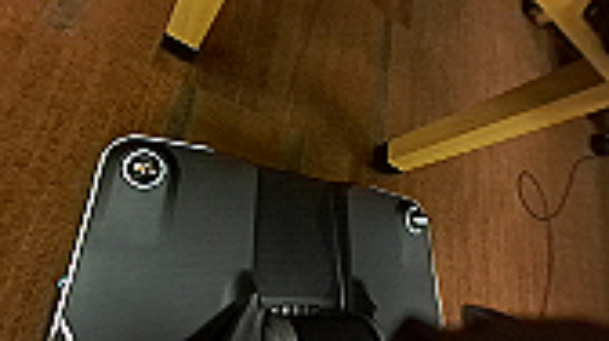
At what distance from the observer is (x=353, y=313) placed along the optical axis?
0.556 metres

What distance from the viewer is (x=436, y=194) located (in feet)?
4.116

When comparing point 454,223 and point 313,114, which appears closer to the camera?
point 313,114

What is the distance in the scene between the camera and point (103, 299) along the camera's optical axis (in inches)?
16.08

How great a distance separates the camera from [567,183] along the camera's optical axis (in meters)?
1.891

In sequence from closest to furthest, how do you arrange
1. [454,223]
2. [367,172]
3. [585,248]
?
[367,172] < [454,223] < [585,248]

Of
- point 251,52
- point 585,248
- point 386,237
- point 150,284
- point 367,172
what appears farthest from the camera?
point 585,248

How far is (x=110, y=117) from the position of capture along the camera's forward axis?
0.720 m

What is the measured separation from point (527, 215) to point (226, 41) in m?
1.552

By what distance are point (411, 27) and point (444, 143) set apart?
0.761m

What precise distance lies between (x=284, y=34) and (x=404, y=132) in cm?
55.4

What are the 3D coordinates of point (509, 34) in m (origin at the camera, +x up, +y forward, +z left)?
(0.786, 1.897, -1.182)

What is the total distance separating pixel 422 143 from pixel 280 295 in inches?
24.31

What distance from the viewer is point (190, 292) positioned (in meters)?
0.456

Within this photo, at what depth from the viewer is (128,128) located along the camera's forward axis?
0.733m

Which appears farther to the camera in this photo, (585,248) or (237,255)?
(585,248)

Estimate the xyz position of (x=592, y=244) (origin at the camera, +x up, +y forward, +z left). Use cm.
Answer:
(-42.8, 189.7, -166.3)

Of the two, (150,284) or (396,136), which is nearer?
(150,284)

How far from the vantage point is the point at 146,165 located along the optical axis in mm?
461

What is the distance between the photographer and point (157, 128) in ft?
2.510

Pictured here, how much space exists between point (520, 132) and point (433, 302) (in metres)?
0.446

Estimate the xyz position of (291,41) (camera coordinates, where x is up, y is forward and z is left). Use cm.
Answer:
(40.8, 104.1, 3.9)

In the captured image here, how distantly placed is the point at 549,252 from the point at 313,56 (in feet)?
4.932
